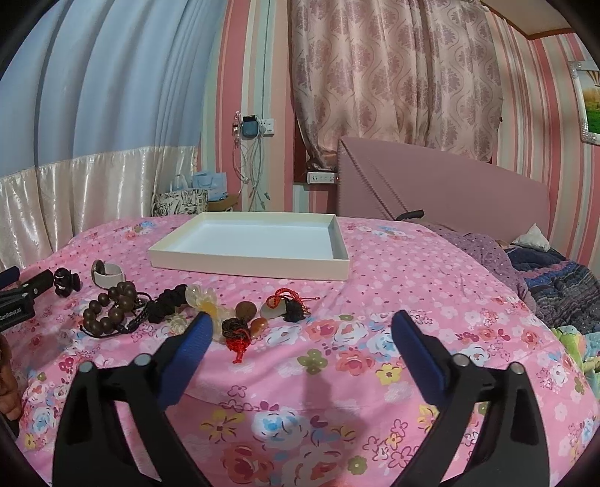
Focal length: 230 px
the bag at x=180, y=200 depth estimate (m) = 0.834
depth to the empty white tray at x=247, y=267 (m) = 0.326
